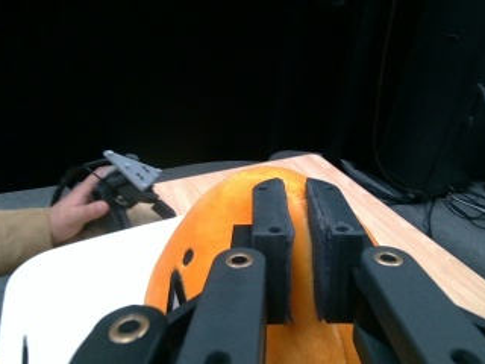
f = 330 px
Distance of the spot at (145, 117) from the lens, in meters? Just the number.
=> 1.452
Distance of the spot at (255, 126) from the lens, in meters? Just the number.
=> 1.690
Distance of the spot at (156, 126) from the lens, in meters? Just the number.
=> 1.493
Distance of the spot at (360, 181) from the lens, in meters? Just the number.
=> 1.871
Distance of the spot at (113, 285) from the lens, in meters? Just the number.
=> 0.365
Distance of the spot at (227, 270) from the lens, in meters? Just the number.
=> 0.066
